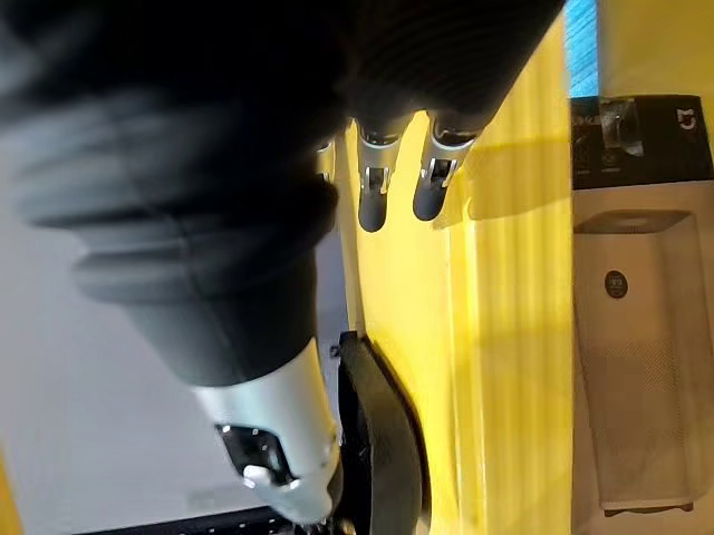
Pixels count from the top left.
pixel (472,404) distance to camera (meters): 0.20
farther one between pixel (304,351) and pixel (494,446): pixel (494,446)
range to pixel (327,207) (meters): 0.07
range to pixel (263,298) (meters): 0.07
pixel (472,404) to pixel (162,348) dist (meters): 0.18
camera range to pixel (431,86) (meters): 0.07
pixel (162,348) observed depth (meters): 0.08
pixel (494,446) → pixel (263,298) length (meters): 0.20
